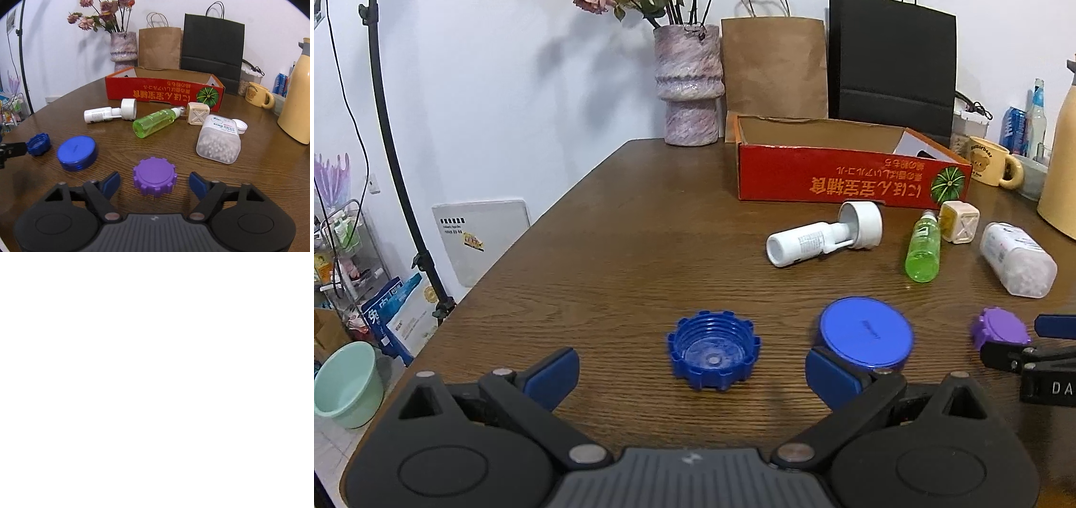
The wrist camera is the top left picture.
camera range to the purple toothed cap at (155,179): 6.2 inches
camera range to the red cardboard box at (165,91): 14.2 inches
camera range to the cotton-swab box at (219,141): 7.6 inches
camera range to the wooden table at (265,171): 7.4 inches
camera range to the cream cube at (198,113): 11.1 inches
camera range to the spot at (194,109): 10.9 inches
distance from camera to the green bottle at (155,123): 9.8 inches
